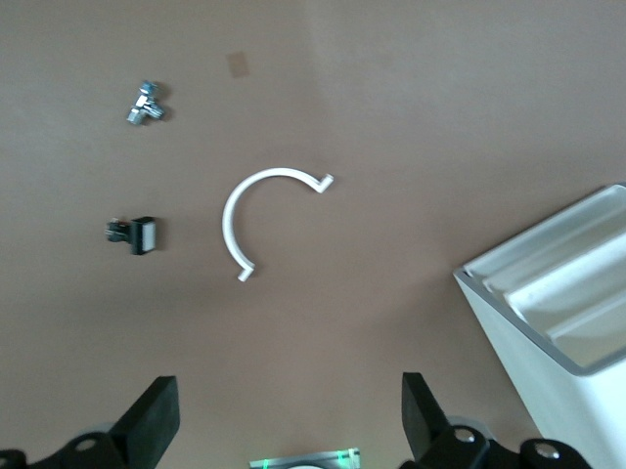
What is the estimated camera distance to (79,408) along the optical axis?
61.5 cm

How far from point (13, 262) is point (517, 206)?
0.749 meters

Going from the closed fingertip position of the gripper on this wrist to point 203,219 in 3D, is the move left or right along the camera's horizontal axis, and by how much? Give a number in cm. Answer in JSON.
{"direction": "left", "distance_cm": 15.1}

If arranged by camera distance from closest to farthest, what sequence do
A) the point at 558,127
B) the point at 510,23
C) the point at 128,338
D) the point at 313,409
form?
the point at 510,23 → the point at 558,127 → the point at 128,338 → the point at 313,409

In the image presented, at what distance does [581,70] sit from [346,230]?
39.0cm

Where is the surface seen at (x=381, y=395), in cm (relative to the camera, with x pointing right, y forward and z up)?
(11.0, 63.2, -26.2)

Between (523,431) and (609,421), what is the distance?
1.371 feet

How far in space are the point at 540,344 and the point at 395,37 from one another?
40.8cm

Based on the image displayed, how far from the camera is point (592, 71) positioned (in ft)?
1.699

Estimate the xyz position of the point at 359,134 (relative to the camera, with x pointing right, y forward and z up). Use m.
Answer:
(0.060, 0.526, 0.145)

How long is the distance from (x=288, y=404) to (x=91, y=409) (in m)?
0.322

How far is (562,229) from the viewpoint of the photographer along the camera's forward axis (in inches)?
21.54

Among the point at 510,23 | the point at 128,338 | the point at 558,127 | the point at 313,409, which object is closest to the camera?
the point at 510,23

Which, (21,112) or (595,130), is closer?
(21,112)

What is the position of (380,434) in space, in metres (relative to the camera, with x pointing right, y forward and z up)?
(0.112, 0.652, -0.339)

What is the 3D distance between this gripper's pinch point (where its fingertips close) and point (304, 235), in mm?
400

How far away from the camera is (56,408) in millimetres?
612

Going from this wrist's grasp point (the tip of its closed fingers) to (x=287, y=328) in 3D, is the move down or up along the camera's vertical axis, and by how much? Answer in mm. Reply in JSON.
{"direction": "down", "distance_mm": 79}

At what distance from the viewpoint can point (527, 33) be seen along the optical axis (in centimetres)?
50.3

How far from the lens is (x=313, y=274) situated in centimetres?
57.4

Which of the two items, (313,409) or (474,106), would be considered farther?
(313,409)

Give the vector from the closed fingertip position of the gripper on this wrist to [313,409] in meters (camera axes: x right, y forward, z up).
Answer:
(0.006, 0.470, -0.225)

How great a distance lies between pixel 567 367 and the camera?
12.82 inches

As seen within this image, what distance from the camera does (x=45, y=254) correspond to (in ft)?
1.802

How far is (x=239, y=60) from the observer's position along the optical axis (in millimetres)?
496

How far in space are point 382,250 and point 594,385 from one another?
0.311m
